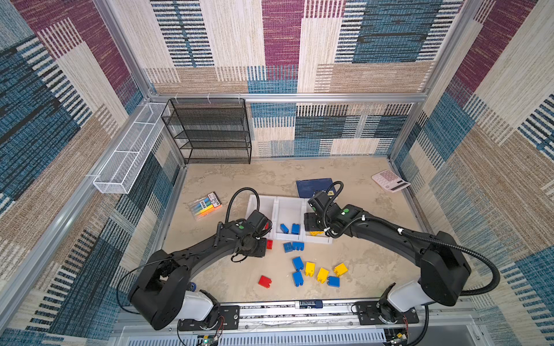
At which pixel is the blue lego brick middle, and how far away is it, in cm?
(297, 262), 85.6 cm
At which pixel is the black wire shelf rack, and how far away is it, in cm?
(203, 130), 111.2 cm
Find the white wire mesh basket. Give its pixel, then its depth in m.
(117, 173), 0.718 m
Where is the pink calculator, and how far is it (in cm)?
(393, 182), 108.8 cm
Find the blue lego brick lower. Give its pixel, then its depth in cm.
(298, 280), 80.6 cm
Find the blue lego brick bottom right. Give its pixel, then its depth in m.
(335, 281), 0.817 m
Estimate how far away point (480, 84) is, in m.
0.706
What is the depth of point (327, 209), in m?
0.657
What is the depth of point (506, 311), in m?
0.663
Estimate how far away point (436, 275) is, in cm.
43.2
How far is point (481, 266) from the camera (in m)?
0.730
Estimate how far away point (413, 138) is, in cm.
108.2
